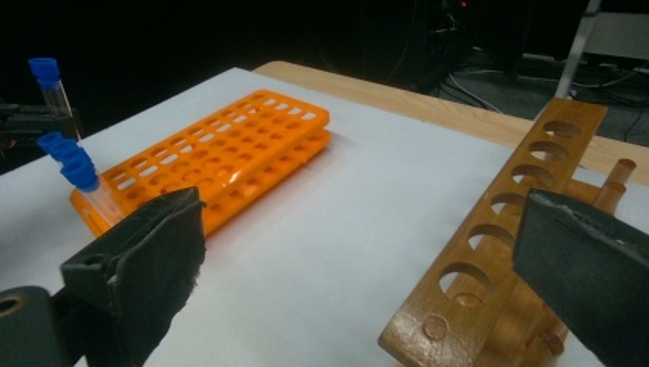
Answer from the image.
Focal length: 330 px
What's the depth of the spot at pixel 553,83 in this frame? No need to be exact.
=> 1674 mm
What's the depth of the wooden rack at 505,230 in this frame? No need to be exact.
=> 170 mm
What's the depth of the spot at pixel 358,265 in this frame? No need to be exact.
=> 267 mm
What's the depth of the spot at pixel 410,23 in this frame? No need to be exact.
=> 1427 mm
